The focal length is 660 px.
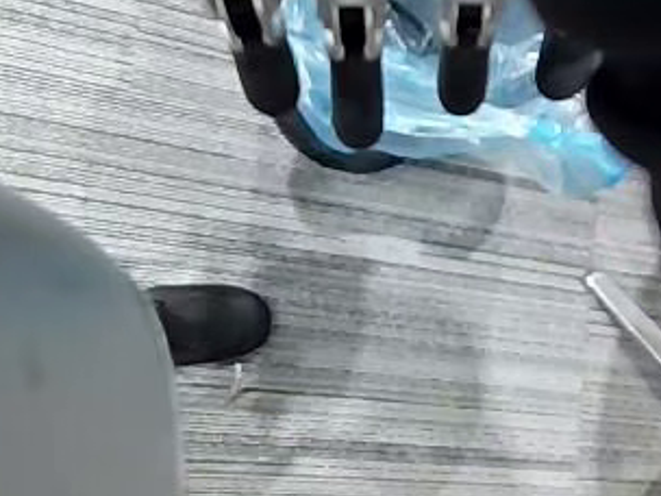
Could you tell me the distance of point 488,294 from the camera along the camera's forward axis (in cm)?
60.0

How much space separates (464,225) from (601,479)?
0.924 ft

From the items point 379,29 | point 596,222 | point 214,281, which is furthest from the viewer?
point 596,222

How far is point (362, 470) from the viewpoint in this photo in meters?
0.56

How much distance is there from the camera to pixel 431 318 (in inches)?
23.06

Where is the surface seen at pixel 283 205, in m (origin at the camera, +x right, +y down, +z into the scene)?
(-0.038, -0.036, 0.569)

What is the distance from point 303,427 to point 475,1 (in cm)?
45.8

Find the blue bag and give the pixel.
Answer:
[518, 116]

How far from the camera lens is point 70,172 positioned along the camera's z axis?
0.54 meters

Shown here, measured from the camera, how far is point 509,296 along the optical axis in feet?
1.99

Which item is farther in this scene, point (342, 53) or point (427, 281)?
point (427, 281)

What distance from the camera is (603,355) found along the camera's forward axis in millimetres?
619

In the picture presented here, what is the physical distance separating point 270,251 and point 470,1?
1.396 feet

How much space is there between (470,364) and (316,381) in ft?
0.47

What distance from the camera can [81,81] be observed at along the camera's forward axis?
55.0 centimetres

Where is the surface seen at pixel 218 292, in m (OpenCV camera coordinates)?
(-0.087, 0.036, 0.537)

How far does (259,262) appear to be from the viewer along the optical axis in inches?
22.02

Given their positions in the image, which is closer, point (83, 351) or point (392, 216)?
point (83, 351)
